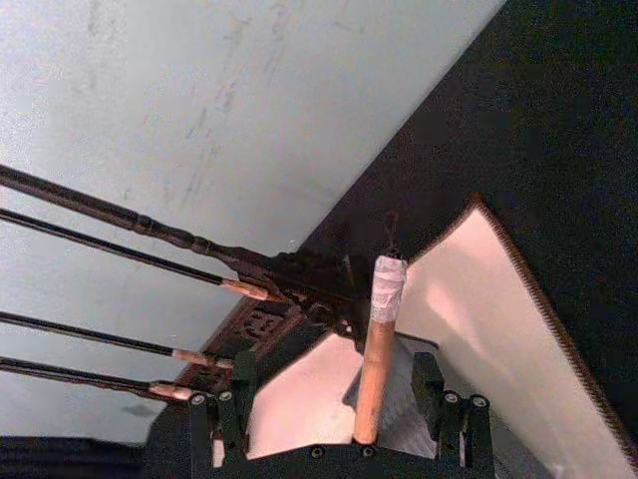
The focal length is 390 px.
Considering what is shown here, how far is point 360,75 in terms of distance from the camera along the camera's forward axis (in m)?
0.372

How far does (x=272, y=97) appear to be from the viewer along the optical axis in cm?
37.9

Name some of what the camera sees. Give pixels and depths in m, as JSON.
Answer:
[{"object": "handle", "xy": [378, 348], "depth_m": 0.198}]

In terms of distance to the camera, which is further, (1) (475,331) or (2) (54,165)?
(2) (54,165)

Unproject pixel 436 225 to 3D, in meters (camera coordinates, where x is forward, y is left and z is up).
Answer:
(0.320, -0.097, 0.012)

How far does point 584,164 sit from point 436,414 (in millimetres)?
184

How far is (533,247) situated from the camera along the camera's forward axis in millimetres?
241

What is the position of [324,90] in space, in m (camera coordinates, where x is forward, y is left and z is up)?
(0.379, -0.007, 0.145)

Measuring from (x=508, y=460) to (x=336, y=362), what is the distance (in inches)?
7.73

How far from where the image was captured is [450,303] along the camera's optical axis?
27.9 centimetres

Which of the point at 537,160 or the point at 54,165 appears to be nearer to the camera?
the point at 537,160

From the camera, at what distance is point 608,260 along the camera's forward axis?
0.204m

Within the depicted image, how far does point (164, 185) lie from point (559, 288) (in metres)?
0.388

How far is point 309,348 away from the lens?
0.418 m

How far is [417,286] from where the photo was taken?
1.025 ft

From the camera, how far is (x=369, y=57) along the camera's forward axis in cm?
36.0

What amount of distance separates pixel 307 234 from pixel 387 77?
0.723 feet

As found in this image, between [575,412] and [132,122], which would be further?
[132,122]
